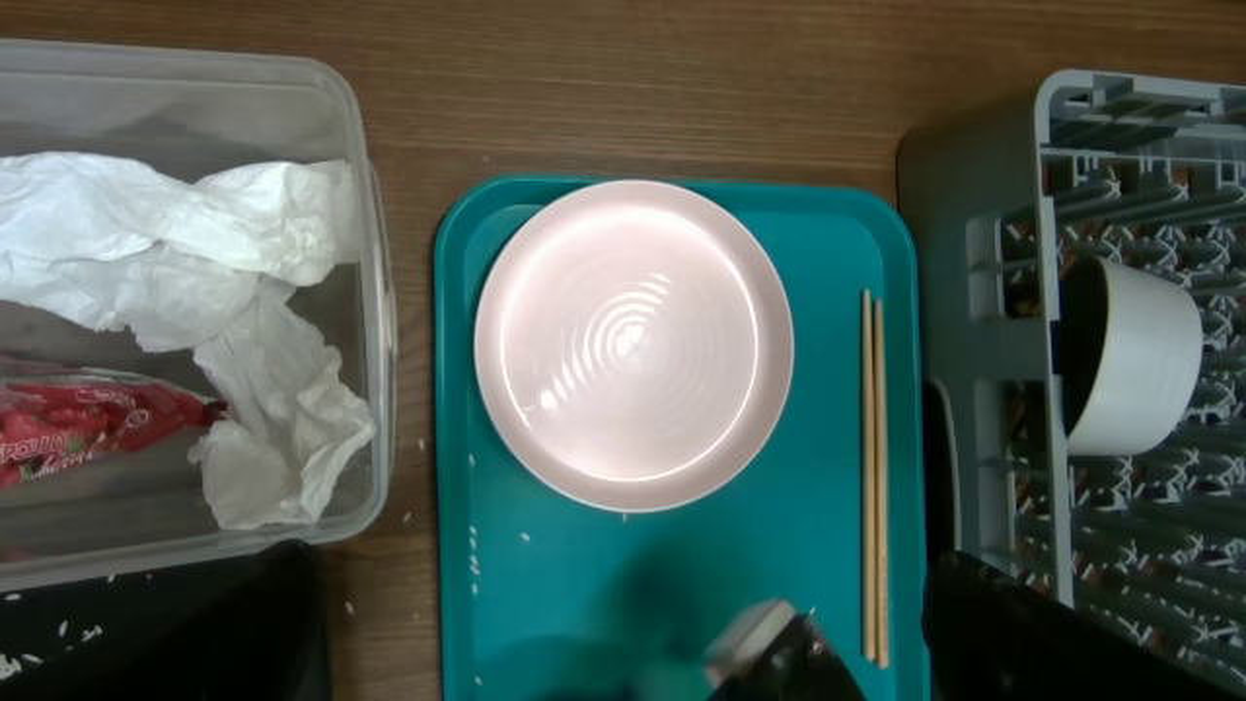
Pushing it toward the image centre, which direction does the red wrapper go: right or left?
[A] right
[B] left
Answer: A
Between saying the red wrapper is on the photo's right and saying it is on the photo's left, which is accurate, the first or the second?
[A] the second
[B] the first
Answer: A
